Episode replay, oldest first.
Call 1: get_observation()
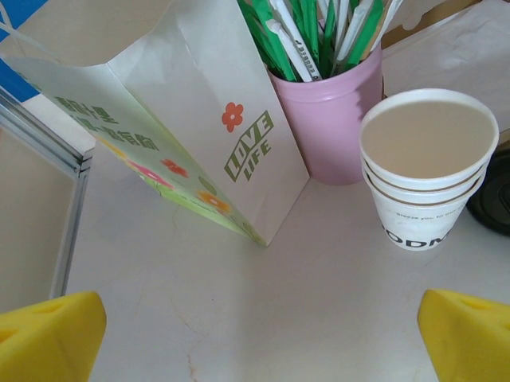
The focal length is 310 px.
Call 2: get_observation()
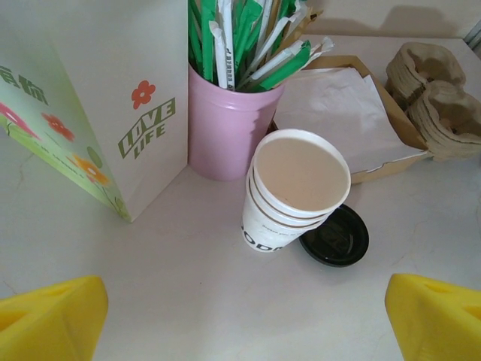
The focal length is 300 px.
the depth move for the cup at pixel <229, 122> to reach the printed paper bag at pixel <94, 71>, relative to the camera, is closer
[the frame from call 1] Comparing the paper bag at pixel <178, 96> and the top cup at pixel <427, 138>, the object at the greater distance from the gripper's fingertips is the top cup.
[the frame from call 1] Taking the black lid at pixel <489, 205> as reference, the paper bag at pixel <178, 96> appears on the left side in the photo.
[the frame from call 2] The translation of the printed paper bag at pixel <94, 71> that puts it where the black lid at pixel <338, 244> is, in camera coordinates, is 21.3 cm right, 14.8 cm down and 19.8 cm forward.
